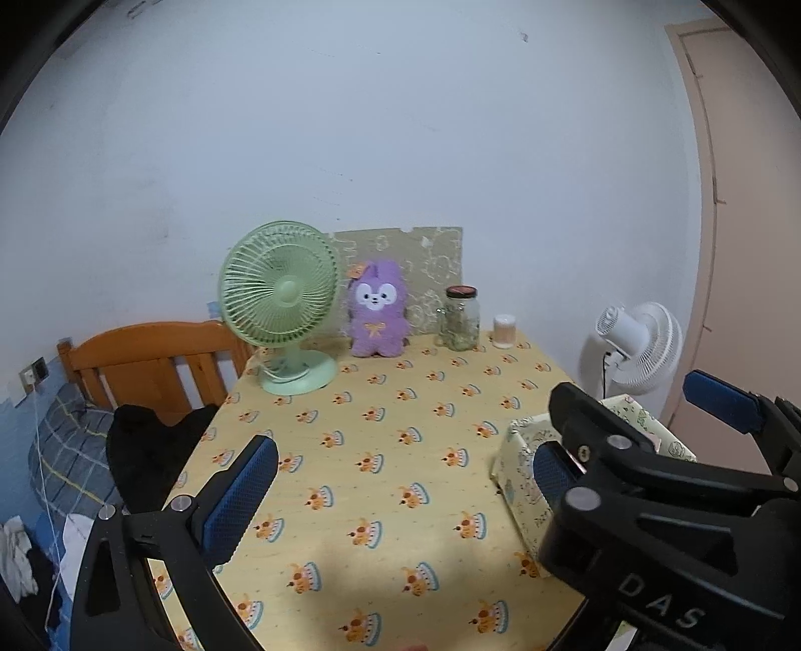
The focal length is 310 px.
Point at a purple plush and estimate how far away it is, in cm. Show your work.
Pixel: (376, 301)
Edge pixels: (376, 260), (381, 355)
Size in the image = sqrt((381 - 376)**2 + (355 - 260)**2) = 95 px
Actual size ~ 22.5 cm
Distance = focal length * actual size / size in the image = 310 * 22.5 / 95 = 73.4 cm
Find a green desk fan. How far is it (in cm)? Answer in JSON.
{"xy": [279, 276], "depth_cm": 45.2}
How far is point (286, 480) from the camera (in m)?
0.375
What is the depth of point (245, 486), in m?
0.084
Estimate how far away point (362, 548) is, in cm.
28.4
